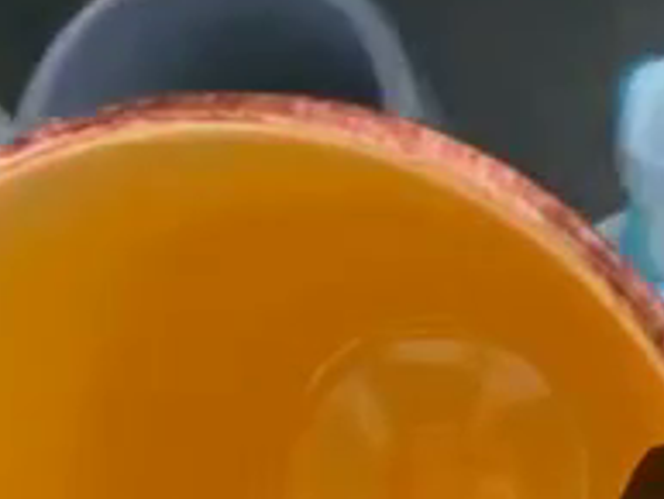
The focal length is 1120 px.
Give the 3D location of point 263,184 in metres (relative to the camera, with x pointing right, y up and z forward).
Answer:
(-0.005, 0.006, 0.105)

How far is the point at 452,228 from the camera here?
0.11m

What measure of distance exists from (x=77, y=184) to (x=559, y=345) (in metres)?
0.06

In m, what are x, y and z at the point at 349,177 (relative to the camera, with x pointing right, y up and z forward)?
(0.002, 0.006, 0.100)

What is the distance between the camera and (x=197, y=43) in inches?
11.01

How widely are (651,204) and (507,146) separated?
0.06 metres

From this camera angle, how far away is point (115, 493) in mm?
132

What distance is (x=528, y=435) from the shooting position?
138 mm

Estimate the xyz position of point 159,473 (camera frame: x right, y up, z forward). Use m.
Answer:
(-0.018, -0.026, 0.135)

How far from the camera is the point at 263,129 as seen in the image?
3.65 inches

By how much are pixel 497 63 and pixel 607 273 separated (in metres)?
0.26

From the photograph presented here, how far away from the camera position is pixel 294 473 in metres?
0.14

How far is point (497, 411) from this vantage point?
0.14m

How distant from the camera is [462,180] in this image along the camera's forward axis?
3.41 inches

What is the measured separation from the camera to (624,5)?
1.068 ft
